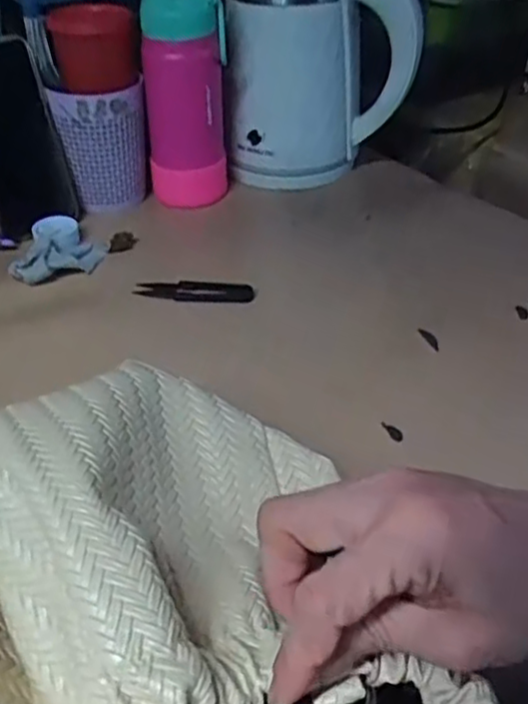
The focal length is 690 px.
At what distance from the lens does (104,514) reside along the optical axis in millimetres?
271

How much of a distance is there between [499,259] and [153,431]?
0.36 metres

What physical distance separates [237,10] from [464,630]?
1.926 ft

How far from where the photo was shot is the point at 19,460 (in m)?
0.30

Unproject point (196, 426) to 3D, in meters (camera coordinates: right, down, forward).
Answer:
(-0.037, 0.041, 0.377)

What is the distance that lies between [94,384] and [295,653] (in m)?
0.18

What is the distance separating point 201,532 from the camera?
1.119ft

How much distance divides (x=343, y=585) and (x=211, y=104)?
1.780 ft

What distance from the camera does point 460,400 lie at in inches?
20.54

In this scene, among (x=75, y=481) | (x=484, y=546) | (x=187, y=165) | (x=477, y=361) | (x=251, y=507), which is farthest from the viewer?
(x=187, y=165)

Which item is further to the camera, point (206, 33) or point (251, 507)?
point (206, 33)

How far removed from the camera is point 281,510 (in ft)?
0.82

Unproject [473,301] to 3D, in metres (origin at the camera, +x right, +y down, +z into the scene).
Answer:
(0.168, -0.040, 0.562)

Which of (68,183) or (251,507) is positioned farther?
(68,183)

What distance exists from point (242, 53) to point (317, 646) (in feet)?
1.90

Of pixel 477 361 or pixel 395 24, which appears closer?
pixel 477 361

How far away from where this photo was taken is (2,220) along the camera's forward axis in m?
0.65

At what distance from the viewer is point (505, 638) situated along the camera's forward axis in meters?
0.23

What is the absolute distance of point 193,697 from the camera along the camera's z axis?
0.23 meters

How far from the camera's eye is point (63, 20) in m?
0.63

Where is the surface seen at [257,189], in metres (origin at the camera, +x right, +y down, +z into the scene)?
(-0.008, -0.175, 0.751)

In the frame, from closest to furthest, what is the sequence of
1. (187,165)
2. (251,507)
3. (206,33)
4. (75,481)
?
1. (75,481)
2. (251,507)
3. (206,33)
4. (187,165)

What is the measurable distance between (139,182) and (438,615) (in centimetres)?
56.6
